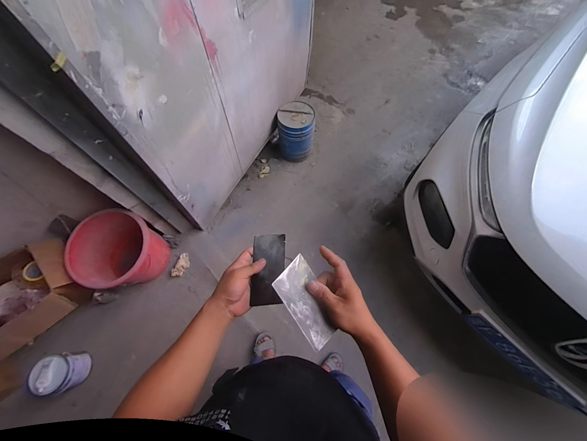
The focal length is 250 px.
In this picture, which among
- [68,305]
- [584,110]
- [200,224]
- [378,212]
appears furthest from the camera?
[378,212]

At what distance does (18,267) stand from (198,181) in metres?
0.86

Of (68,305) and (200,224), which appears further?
(200,224)

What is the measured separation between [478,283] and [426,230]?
31.3cm

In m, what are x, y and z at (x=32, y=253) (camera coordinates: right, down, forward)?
(-1.160, 0.145, 1.097)

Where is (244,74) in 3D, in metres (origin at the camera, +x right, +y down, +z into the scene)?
(-0.248, -0.731, 1.241)

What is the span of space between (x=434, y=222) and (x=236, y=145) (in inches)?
44.79

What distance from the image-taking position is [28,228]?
1100mm

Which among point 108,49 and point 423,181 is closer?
point 108,49

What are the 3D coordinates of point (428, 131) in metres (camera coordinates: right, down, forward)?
(1.153, -0.758, 2.108)

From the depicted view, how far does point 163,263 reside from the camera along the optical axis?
137.2 cm

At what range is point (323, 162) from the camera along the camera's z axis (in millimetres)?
1989

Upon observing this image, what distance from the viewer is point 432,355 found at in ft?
4.19

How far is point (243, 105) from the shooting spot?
1.35 meters

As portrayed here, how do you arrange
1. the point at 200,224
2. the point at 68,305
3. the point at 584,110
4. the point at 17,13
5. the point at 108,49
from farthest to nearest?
the point at 200,224 → the point at 68,305 → the point at 584,110 → the point at 108,49 → the point at 17,13

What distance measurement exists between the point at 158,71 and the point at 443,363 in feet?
5.64

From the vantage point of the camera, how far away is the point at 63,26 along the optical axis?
547mm

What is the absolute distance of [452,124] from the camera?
1158 mm

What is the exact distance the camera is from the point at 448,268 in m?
1.10

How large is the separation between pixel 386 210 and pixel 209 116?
55.16 inches

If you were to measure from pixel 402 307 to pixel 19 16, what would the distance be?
1.79m

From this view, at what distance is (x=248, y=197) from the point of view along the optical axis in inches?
71.61

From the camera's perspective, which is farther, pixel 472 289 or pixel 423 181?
pixel 423 181
